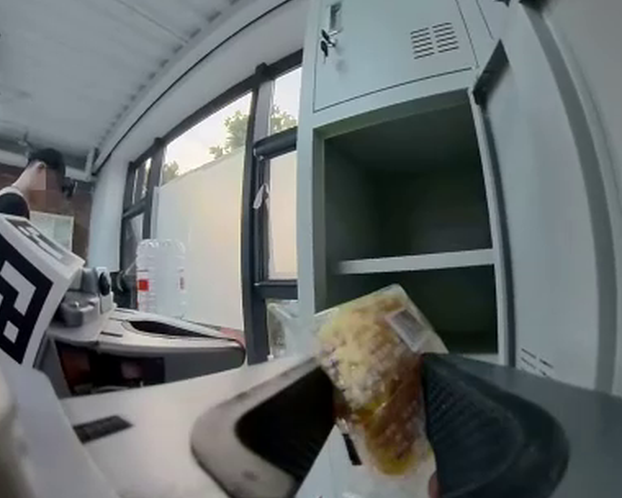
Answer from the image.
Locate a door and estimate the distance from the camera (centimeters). (598,162), 8 cm
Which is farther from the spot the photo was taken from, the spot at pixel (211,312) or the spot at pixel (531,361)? The spot at pixel (211,312).
